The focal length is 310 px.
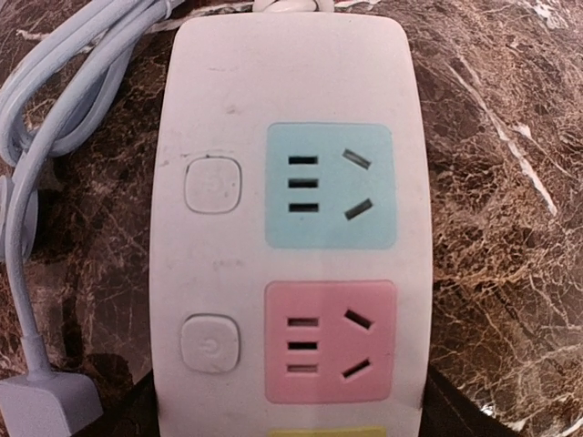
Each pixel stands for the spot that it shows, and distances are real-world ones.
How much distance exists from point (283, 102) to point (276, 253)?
0.144 feet

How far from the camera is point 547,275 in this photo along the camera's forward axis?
104 millimetres

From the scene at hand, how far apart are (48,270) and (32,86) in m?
0.077

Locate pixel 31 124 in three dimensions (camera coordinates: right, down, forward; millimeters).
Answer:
(-128, -49, 118)

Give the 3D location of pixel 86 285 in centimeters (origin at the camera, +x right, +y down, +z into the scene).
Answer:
(-8.0, 2.7, 10.8)

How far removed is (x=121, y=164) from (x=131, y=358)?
7.7 centimetres

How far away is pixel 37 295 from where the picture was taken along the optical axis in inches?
4.22

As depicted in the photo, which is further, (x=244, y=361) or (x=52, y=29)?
(x=52, y=29)

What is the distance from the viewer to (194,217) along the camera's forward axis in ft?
0.277

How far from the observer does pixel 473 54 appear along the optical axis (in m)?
0.117

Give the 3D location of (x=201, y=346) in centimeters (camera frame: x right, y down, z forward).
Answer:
(-2.3, 3.5, 8.0)

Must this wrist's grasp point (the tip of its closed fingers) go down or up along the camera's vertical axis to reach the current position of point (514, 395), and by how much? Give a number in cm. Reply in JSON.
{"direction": "down", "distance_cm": 2.4}

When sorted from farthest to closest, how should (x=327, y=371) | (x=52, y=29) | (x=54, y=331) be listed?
1. (x=52, y=29)
2. (x=54, y=331)
3. (x=327, y=371)

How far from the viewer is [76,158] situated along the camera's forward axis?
0.114m

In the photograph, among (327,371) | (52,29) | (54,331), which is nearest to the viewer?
(327,371)

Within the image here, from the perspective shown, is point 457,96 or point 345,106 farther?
point 457,96

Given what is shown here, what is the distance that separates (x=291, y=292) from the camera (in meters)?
0.081

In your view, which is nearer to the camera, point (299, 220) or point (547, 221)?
point (299, 220)

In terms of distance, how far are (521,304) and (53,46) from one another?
0.210 metres

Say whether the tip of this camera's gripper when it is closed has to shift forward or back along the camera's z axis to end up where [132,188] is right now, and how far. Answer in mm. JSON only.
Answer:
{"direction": "forward", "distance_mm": 19}

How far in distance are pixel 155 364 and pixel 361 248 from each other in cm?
6.8

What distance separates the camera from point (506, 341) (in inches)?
3.98

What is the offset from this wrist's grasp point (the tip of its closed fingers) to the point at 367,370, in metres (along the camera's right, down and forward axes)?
(0.021, -0.012, -0.015)

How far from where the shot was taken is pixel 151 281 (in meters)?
0.083

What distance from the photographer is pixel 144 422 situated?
0.260 ft

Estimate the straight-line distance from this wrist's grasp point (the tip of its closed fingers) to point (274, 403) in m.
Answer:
0.016
